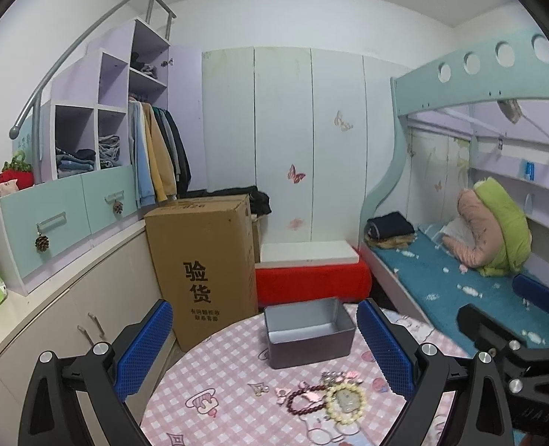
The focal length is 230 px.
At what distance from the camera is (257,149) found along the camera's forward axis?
1.539 meters

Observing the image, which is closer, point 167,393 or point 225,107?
point 167,393

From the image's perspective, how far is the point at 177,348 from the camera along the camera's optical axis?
1133mm

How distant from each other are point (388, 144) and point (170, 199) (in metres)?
1.572

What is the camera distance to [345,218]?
1687 millimetres

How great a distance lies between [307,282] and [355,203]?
706 millimetres

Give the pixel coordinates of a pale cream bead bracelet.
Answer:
[346,402]

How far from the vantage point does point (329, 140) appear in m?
1.523

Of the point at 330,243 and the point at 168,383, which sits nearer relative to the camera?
the point at 168,383

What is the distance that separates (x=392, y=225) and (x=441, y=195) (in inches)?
27.77

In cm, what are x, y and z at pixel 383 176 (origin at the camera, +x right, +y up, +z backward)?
(82.8, 36.1, -158.5)

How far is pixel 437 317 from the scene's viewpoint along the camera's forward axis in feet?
2.412

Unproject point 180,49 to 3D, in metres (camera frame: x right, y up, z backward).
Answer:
(-0.656, 1.266, -1.206)

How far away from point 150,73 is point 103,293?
52.14 inches

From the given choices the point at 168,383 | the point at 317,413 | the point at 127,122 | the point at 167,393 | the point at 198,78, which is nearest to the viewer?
the point at 317,413

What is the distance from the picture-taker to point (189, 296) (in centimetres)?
102.1

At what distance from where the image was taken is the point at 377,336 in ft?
0.278

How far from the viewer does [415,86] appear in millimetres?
1077

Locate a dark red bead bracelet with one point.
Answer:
(305, 399)
